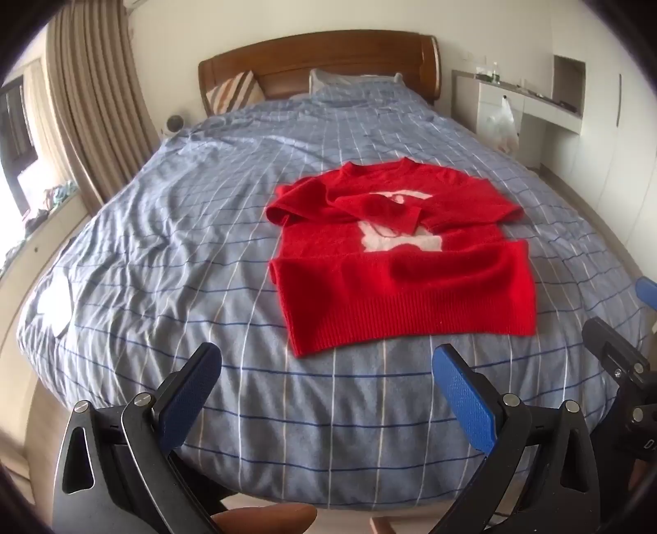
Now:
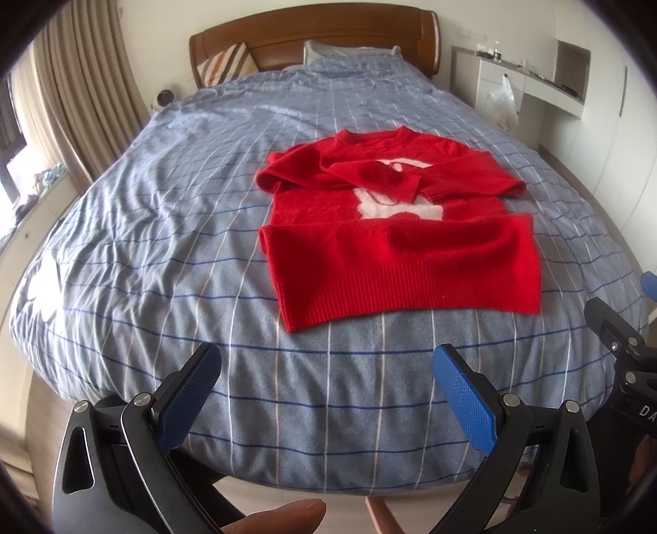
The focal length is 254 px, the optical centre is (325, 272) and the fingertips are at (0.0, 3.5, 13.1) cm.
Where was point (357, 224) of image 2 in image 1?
[361, 256]
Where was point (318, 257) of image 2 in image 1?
[324, 288]
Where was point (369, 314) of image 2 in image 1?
[371, 340]
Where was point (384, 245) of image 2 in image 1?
[386, 277]
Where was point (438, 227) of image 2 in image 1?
[437, 258]
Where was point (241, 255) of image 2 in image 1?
[252, 285]
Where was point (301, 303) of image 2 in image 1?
[309, 330]
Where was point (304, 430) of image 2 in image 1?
[309, 448]
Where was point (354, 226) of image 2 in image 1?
[357, 259]
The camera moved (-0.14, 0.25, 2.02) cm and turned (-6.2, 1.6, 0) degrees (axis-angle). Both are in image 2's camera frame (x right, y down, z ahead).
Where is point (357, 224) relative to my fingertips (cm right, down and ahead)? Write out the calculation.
Match in image 1: (361, 256)
Lens distortion: small
Without the rotation = (361, 256) rotated by (6.2, -1.6, 0) degrees = (354, 228)
Shift in y = 228 - 224 = 4 px, too small to triangulate
Estimated depth ~ 26.0 cm
Right of the camera ~ 3.3 cm
Down from the camera ~ -5.1 cm
From the fingertips = (right, down, depth) - fingertips = (3.3, -5.1, 26.0) - (0.0, 3.5, 13.1) = (3.3, -8.6, 12.9) cm
Is that point where the fingertips would close? no
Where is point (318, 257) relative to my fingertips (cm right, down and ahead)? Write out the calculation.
Match in image 1: (324, 288)
Lens distortion: small
Without the rotation = (324, 288) rotated by (6.2, -1.6, 0) degrees = (317, 260)
Shift in y = 260 - 257 = 3 px, too small to triangulate
Estimated depth ~ 25.5 cm
Right of the camera = (x - centre x) * depth / focal length = (318 - 325) * 25.5 / 254 = -0.7 cm
Down from the camera = (y - centre y) * depth / focal length = (257 - 272) * 25.5 / 254 = -1.5 cm
From the fingertips = (right, down, depth) - fingertips = (-0.7, -1.5, 25.5) - (0.0, 3.5, 13.1) = (-0.7, -5.0, 12.4) cm
Is that point where the fingertips would close? no
